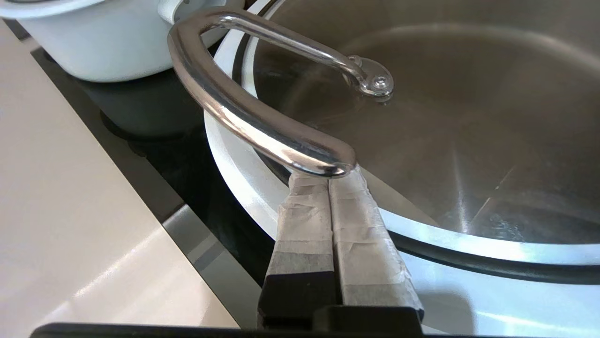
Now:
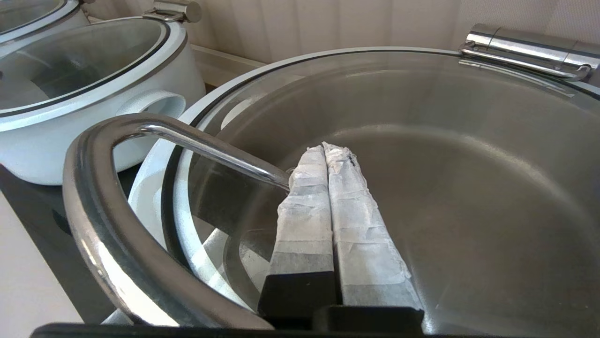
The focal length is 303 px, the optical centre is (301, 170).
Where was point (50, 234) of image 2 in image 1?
[104, 124]
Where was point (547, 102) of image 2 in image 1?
out of view
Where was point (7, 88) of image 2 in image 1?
out of view
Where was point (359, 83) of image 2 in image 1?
out of view
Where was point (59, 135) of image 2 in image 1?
[106, 25]
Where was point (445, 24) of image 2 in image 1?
out of view
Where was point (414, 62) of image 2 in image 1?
out of view
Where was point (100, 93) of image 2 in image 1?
out of view
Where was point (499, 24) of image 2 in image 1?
out of view
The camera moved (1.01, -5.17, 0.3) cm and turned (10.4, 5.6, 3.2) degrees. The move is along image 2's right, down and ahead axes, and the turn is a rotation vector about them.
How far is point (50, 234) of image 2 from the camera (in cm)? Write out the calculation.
Match in image 1: (104, 124)
Lens distortion: small
Corrected for the turn = (104, 124) rotated by (-10.4, -5.6, -3.2) degrees = (60, 191)
Parallax in y = 191 - 234 = -43 px
Pixels from centre = 191 - 170 = 21 px
Depth = (focal length * move down - pixels from centre * move ahead) / parallax = (303 * (-5.17) - 21 * 0.3) / (-43) = (-1566.51 - 6.3) / (-43) = -1572.81 / (-43) = 36.6 cm
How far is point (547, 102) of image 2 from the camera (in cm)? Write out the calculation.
Match in image 1: out of view, so can't triangulate
Depth by eye ≈ 24.0 cm
